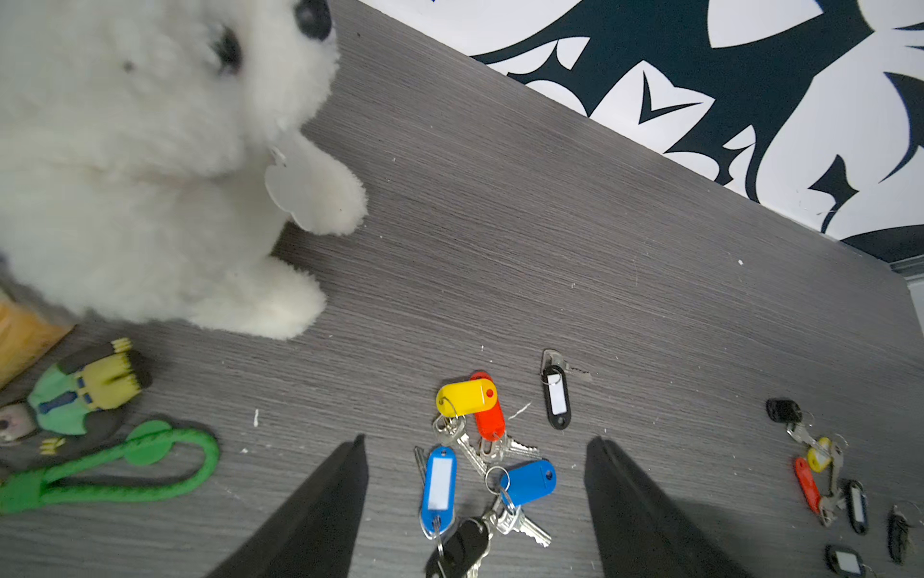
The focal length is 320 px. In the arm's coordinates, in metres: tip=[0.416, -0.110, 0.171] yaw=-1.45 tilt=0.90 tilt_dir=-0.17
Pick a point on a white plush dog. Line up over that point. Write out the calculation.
White plush dog: pixel (152, 95)
Spot straight below the gripper: (397, 435)
Error right in the picture ≈ -0.094 m
Error up in the picture ≈ 0.087 m
Picture right, in the arm's axes = (cos(yaw), sin(yaw)) = (cos(-1.45), sin(-1.45)) = (0.121, -0.993)
Picture up, in the arm's axes = (-sin(yaw), cos(yaw)) = (0.993, 0.121)
Move = error right · picture right + error up · picture up = -0.094 · (0.121, -0.993) + 0.087 · (0.993, 0.121) = (0.075, 0.104) m
Target = tip + move = (0.416, -0.110) + (0.075, 0.104) = (0.491, -0.006) m
Distance to move = √(0.075² + 0.104²) = 0.128 m
Already lined up (within 0.02 m)? 0.128 ≥ 0.02, so no
